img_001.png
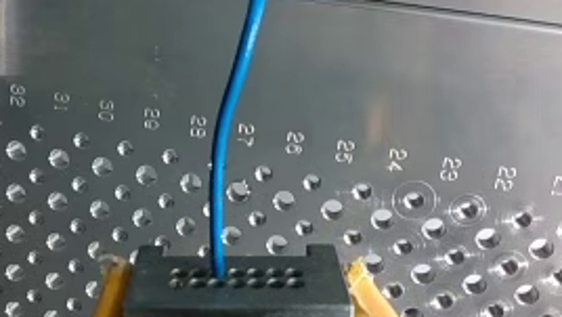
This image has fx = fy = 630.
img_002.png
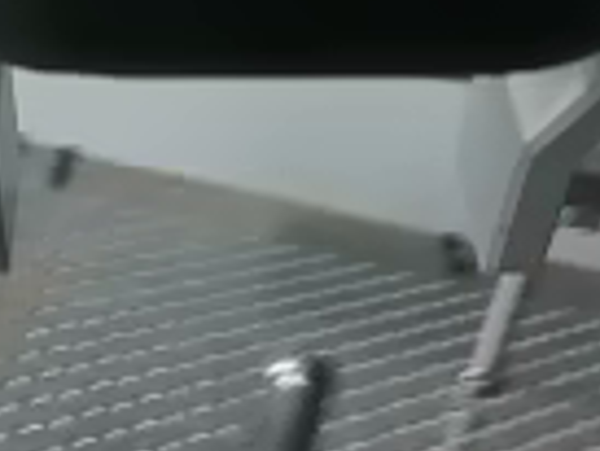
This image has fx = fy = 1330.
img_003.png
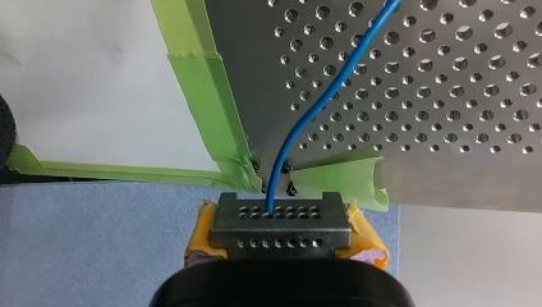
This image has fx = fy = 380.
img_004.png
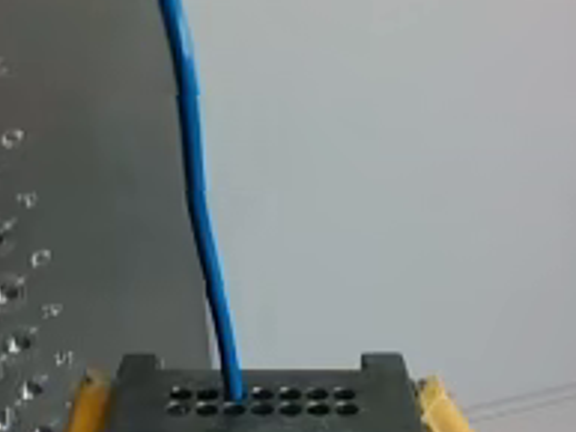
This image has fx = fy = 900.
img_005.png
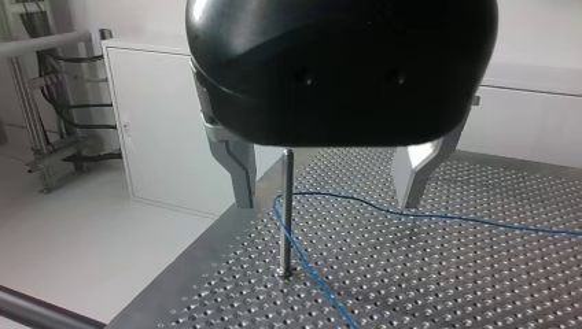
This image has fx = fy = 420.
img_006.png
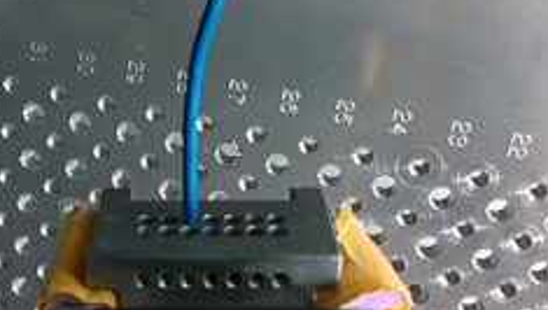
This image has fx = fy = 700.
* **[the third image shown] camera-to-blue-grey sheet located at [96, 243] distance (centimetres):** 50.7
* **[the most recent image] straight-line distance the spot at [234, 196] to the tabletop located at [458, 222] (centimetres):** 8.3
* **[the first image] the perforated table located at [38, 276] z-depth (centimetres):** 28.5
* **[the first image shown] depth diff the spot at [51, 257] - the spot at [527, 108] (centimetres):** 4.2
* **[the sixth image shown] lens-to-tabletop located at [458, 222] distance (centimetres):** 26.6
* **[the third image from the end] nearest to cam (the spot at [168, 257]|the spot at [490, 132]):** spot at [168, 257]
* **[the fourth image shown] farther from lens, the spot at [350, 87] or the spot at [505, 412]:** spot at [505, 412]
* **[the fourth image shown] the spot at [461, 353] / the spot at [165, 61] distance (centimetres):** 106.8
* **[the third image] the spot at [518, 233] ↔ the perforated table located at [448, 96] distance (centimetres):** 27.9
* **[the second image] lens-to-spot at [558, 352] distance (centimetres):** 63.2
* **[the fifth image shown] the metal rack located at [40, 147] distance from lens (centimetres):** 189.4
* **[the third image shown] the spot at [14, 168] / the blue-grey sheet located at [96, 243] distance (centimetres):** 13.8
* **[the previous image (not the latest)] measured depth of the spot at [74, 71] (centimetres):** 192.9
